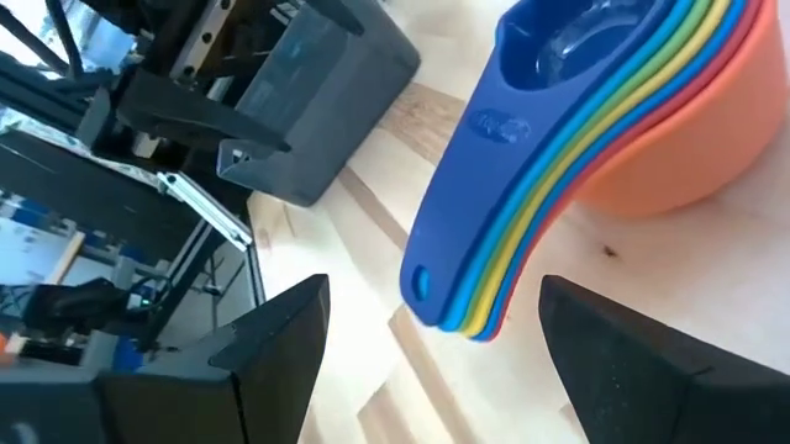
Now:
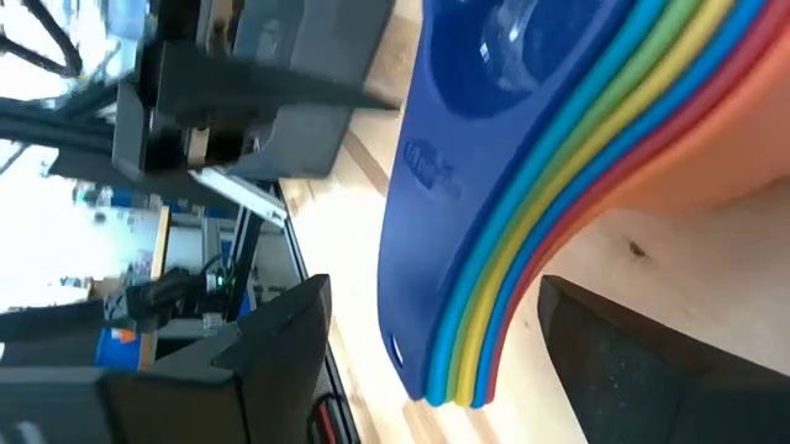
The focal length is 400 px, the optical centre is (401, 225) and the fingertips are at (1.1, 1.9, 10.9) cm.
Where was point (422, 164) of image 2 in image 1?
[488, 122]
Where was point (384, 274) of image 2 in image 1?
[426, 214]
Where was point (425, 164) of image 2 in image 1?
[491, 122]
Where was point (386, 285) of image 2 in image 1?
[426, 224]
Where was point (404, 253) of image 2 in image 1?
[451, 194]
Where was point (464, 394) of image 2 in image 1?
[476, 325]
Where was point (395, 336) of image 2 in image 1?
[425, 268]
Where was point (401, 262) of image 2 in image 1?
[446, 202]
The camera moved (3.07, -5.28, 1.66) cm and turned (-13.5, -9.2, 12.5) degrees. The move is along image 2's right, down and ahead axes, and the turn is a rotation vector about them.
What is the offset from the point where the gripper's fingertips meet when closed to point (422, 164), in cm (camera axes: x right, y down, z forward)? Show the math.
In image 1: (488, 122)
Lens distortion: small
With the camera's turn undone = (488, 122) rotated by (13.5, 9.2, -12.5) degrees = (531, -22)
Parallax in y = -22 - 164 = -186 px
Pixels from centre = -22 - 225 = -247 px
Depth = (focal length × move down - pixels from centre × move ahead) / parallax = (400 × (-5.28) - (-247) × 1.66) / (-186) = (-2112 - (-410.02)) / (-186) = -1701.98 / (-186) = 9.2 cm
Right of the camera = (x - centre x) × depth / focal length = (422 - 401) × 9.2 / 400 = 0.5 cm
Down from the camera = (y - centre y) × depth / focal length = (164 - 225) × 9.2 / 400 = -1.4 cm
Offset = (right, down, depth) - fingertips = (0.5, -1.4, 9.2) - (1.1, 1.9, 10.9) = (-0.6, -3.3, -1.7) cm
Between the fingers? no
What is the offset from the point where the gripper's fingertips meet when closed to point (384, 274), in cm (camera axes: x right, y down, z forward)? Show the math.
In image 1: (426, 214)
Lens distortion: small
With the camera's turn undone = (426, 214) rotated by (13.5, 9.2, -12.5) degrees = (480, 104)
Parallax in y = 104 - 274 = -170 px
Pixels from centre = 104 - 225 = -121 px
Depth = (focal length × move down - pixels from centre × move ahead) / parallax = (400 × (-5.28) - (-121) × 1.66) / (-170) = (-2112 - (-200.86)) / (-170) = -1911.14 / (-170) = 11.2 cm
Right of the camera = (x - centre x) × depth / focal length = (384 - 401) × 11.2 / 400 = -0.5 cm
Down from the camera = (y - centre y) × depth / focal length = (274 - 225) × 11.2 / 400 = 1.4 cm
Offset = (right, down, depth) - fingertips = (-0.5, 1.4, 11.2) - (1.1, 1.9, 10.9) = (-1.6, -0.5, 0.3) cm
Between the fingers? yes
